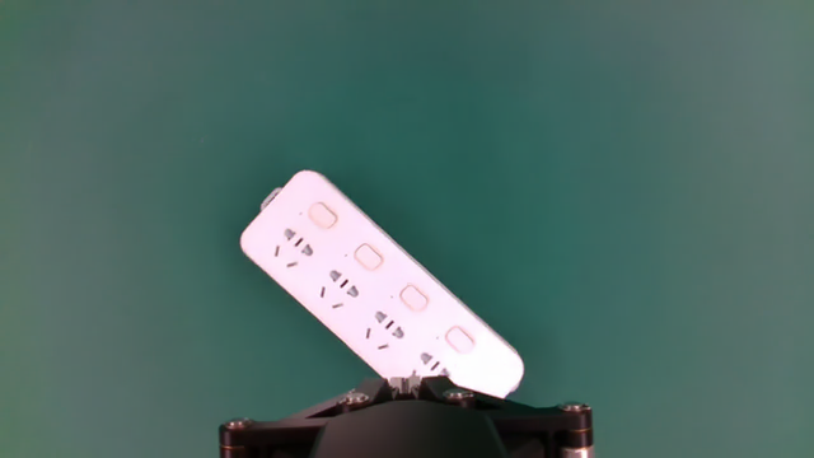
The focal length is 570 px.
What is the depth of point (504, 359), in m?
0.393
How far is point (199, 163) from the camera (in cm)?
42.1
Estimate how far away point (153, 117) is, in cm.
42.0
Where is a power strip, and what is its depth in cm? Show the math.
Position in the image: (312, 241)
Opposite edges: (346, 343), (418, 263)
Size in the image = sqrt((418 - 346)^2 + (343 - 263)^2) = 108 px
Physical size ≈ 7.4 cm
Distance = focal length * physical size / size in the image = 570 * 7.4 / 108 = 39.1 cm
